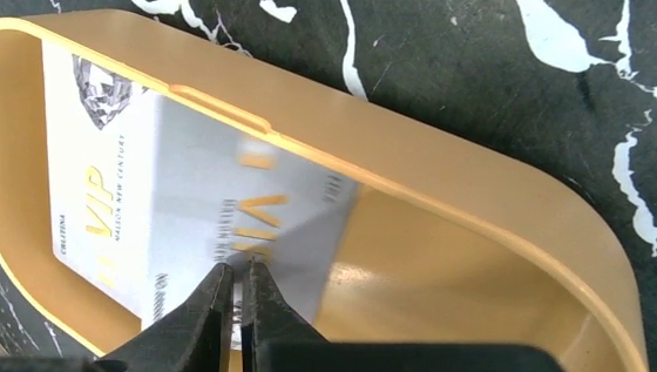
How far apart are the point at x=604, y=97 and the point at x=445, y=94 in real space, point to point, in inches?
1.3 inches
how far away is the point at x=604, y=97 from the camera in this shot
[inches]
4.4 inches
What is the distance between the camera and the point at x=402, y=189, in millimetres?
91 millimetres
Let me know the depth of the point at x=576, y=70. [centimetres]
11.3 centimetres
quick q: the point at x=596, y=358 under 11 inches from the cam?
yep
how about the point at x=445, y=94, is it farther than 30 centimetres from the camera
nope
